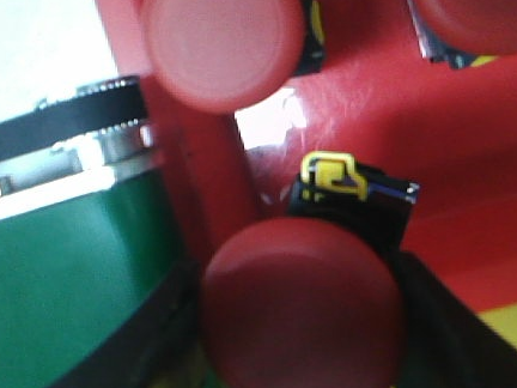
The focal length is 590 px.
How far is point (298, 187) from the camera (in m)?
0.123
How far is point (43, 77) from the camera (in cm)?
22.2
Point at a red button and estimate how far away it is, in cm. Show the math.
Location: (223, 12)
Edges: (149, 48), (300, 5)
Span in the image = sqrt((300 - 149)^2 + (48 - 5)^2) = 157 px
Physical span: about 3.7 cm
Depth = focal length * physical span / span in the image = 590 * 3.7 / 157 = 13.9 cm
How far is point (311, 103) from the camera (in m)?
0.210
